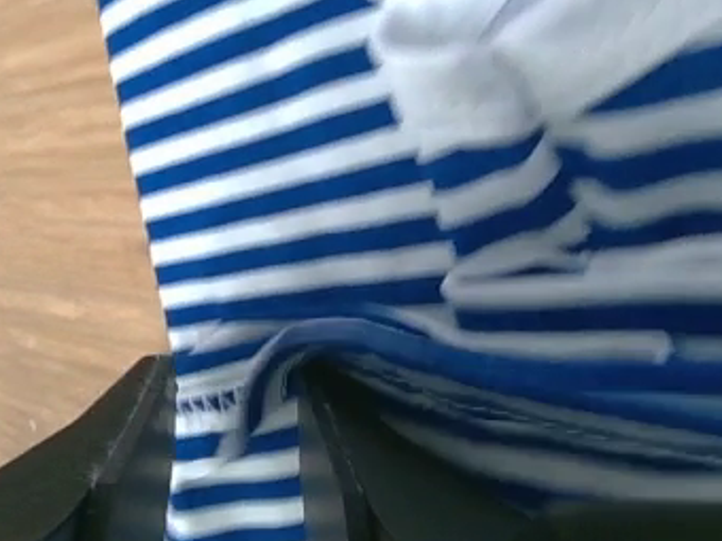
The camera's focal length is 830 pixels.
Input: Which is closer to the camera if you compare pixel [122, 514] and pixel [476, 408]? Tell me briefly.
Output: It looks like pixel [122, 514] is nearer.
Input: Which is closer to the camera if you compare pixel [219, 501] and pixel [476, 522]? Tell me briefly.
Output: It looks like pixel [476, 522] is nearer.
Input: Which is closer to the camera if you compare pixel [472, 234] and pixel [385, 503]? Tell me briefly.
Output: It looks like pixel [385, 503] is nearer.
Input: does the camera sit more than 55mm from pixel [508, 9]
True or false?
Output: true
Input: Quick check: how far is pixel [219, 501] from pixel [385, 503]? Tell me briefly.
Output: Roughly 77mm.
